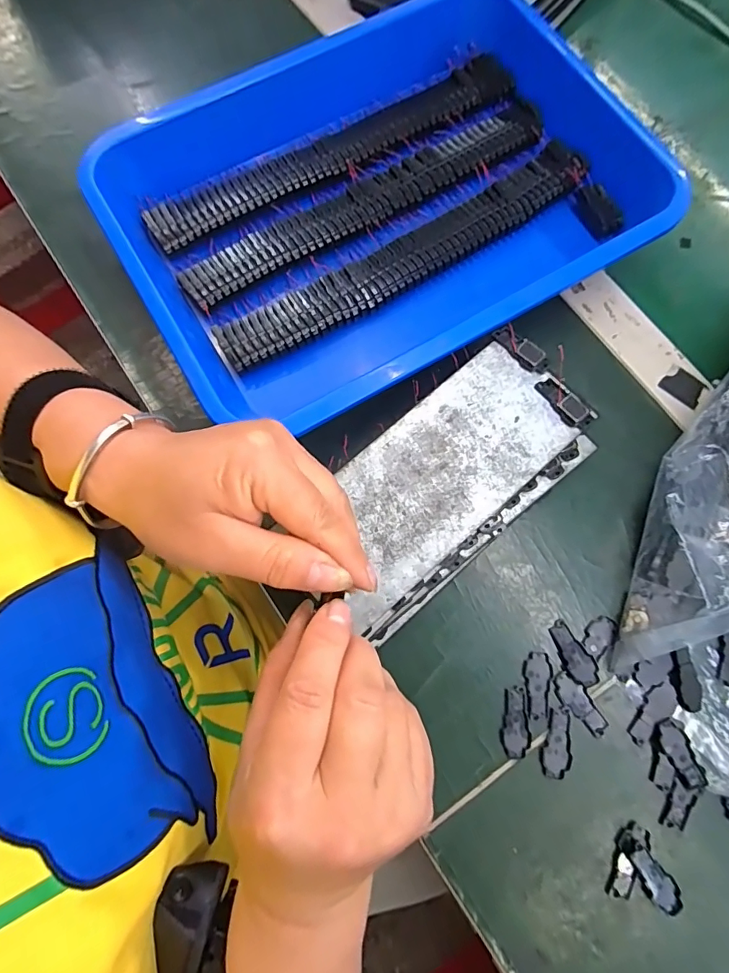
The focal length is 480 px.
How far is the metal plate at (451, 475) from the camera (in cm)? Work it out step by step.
Endpoints: (353, 620), (585, 407)
True span ≈ 18.6 cm
Span in the image = √((585 - 353)² + (620 - 407)²) = 315 px
Depth = focal length · true span / span in the image = 480 · 18.6 / 315 = 28.3 cm
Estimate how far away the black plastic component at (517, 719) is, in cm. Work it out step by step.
Endpoints: (508, 688), (518, 760)
True span ≈ 4.3 cm
Span in the image = √((518 - 508)² + (760 - 688)²) = 73 px
Depth = focal length · true span / span in the image = 480 · 4.3 / 73 = 28.3 cm
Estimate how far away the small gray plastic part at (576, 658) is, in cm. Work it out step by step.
Endpoints: (551, 627), (594, 685)
True span ≈ 4.4 cm
Span in the image = √((594 - 551)² + (685 - 627)²) = 72 px
Depth = focal length · true span / span in the image = 480 · 4.4 / 72 = 29.3 cm
